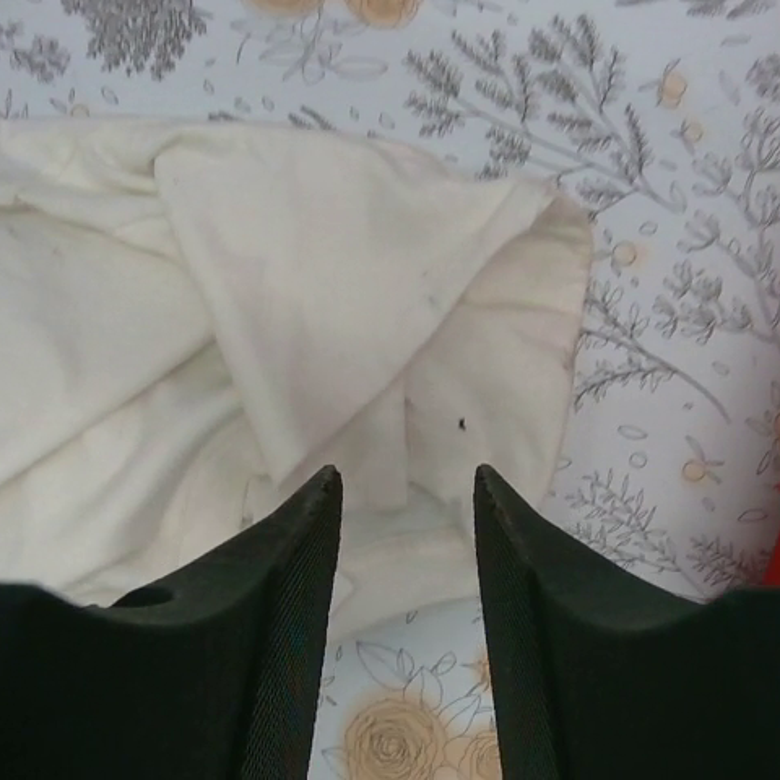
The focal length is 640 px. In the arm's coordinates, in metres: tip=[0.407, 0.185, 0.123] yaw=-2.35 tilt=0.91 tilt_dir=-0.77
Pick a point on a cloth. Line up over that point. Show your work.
Cloth: at (156, 320)
Going straight down, the gripper lands at: (411, 457)
Offset right in the picture ≈ -0.100 m
Offset up in the picture ≈ 0.053 m
Picture right, in the arm's axes = (cos(yaw), sin(yaw)) = (cos(-2.35), sin(-2.35)) = (-0.703, -0.711)
Picture up, in the arm's axes = (-sin(yaw), cos(yaw)) = (0.711, -0.703)
Move = offset right × picture right + offset up × picture up = -0.100 × (-0.703, -0.711) + 0.053 × (0.711, -0.703) = (0.108, 0.034) m
Target = tip + move = (0.407, 0.185) + (0.108, 0.034) = (0.515, 0.219) m
Length of the move = √(0.108² + 0.034²) = 0.113 m
Lined up already (within 0.02 m)? 0.113 ≥ 0.02, so no
